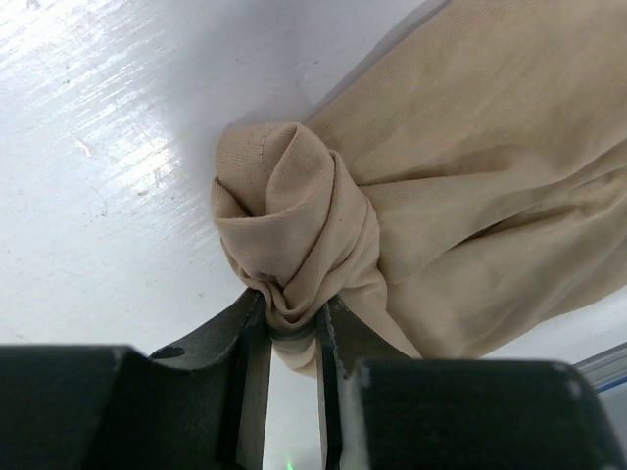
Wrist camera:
Prompt: Depth to pixel column 456, row 138, please.
Response: Approximately 14.2 cm

Prompt: Say the depth of pixel column 484, row 326.
Response: Approximately 23.0 cm

Prompt: is pixel column 434, row 68 behind pixel column 30, row 332 depth-wise
Reply YES or NO.
Response: NO

Prompt: Camera-to-pixel column 577, row 110 range?
Response: Approximately 14.5 cm

Prompt: Looking at this photo, is pixel column 125, row 201 farther from the camera than pixel column 140, row 305? Reply YES or NO.
Response: NO

Prompt: How far is it from pixel column 577, row 110 over to pixel column 484, row 326?
Response: Approximately 13.3 cm

